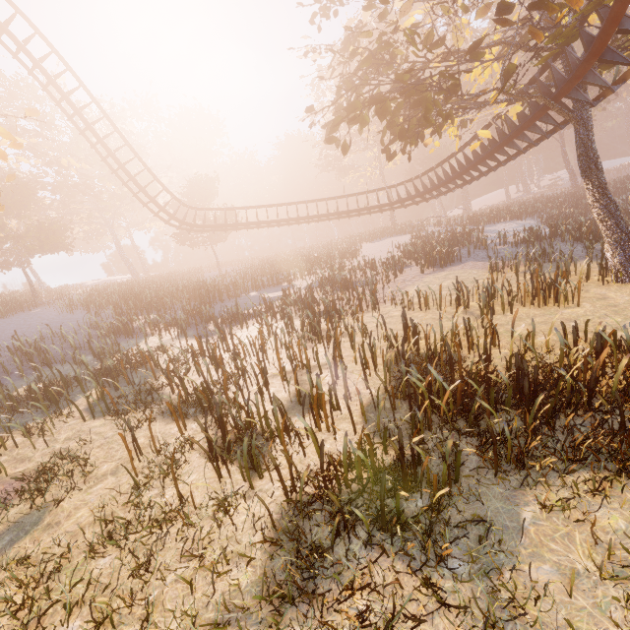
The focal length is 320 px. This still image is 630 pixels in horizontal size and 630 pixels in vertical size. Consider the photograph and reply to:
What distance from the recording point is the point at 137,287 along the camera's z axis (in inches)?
1178

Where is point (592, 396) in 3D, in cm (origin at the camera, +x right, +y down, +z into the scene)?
(525, 154, 597)

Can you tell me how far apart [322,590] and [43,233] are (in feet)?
130

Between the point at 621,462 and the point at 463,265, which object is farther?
the point at 463,265

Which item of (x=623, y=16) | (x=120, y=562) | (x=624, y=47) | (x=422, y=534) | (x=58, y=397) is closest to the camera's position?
(x=422, y=534)

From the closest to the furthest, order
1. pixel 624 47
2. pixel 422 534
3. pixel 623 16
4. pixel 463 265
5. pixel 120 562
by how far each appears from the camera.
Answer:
pixel 422 534 → pixel 120 562 → pixel 623 16 → pixel 624 47 → pixel 463 265

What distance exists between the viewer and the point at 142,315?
19.2 metres

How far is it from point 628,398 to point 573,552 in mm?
3519

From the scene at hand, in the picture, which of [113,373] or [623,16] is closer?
[623,16]

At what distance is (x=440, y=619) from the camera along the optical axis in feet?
11.7

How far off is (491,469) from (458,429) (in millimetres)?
960

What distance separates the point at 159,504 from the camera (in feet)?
18.7

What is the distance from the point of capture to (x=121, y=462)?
7.32 metres

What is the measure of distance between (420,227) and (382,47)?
32.3 meters

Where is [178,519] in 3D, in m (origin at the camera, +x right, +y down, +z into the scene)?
(-2.27, 3.40, 5.25)

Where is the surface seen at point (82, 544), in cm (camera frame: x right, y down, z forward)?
(-395, 390, 534)

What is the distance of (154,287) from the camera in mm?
29312

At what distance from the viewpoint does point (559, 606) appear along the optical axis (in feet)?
11.6

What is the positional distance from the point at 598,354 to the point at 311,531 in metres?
6.51

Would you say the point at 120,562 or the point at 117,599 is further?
the point at 120,562

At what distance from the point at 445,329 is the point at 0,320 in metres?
33.9

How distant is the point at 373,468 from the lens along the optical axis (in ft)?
17.9

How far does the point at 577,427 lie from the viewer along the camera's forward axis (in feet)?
18.9
